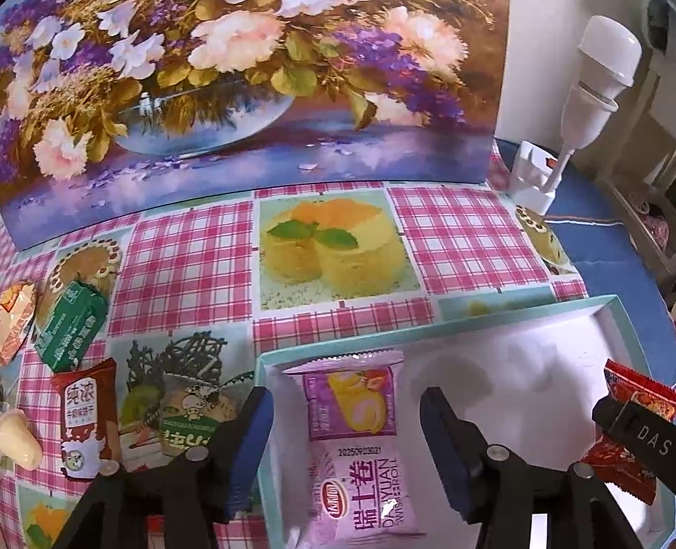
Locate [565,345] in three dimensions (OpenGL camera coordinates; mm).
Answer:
(181, -50, -192)

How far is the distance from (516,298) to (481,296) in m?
0.033

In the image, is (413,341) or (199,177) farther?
(199,177)

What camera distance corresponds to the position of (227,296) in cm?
21.3

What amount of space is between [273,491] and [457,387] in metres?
0.125

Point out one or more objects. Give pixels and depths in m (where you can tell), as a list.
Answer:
- large flower painting (244, 83): 0.216 m
- brown packet (87, 417): 0.131 m
- purple swiss-roll packet (358, 453): 0.121 m
- green packet (70, 331)

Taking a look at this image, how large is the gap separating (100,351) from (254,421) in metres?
0.185

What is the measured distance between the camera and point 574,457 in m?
0.141

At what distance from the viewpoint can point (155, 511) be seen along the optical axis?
55 mm

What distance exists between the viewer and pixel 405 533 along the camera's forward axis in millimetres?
106

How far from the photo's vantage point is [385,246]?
0.243m

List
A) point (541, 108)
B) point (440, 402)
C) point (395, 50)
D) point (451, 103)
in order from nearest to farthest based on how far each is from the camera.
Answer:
1. point (440, 402)
2. point (395, 50)
3. point (451, 103)
4. point (541, 108)

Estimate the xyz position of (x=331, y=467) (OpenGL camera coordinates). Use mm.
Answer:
(-3, -84, -118)

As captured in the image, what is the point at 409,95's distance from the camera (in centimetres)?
24.0

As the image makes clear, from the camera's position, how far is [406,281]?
0.223m

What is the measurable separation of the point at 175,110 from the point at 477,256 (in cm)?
28.8

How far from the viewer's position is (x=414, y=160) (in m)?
0.281

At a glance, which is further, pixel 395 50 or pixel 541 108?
pixel 541 108
